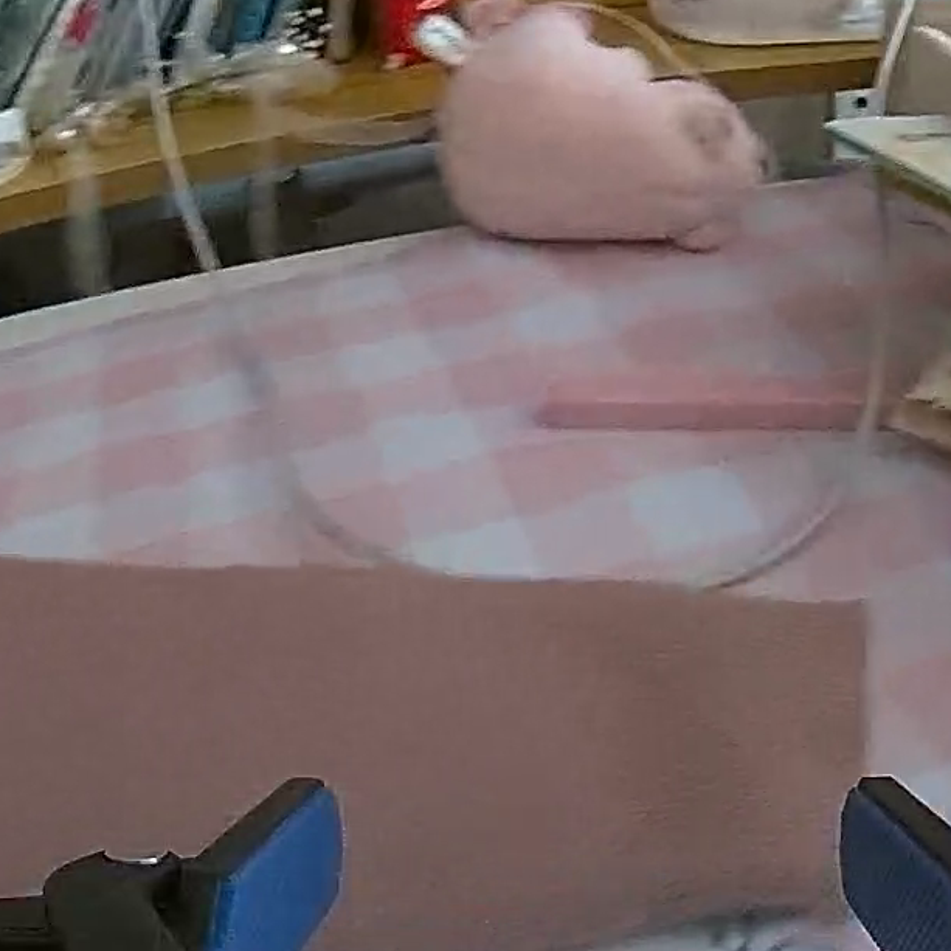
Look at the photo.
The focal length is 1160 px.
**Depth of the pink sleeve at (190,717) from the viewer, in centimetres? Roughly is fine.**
23 cm

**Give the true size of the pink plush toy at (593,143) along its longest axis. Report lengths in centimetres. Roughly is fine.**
11 cm

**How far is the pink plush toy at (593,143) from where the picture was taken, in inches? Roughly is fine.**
15 in

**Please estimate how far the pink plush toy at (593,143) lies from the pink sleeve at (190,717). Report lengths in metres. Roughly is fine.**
0.23 m

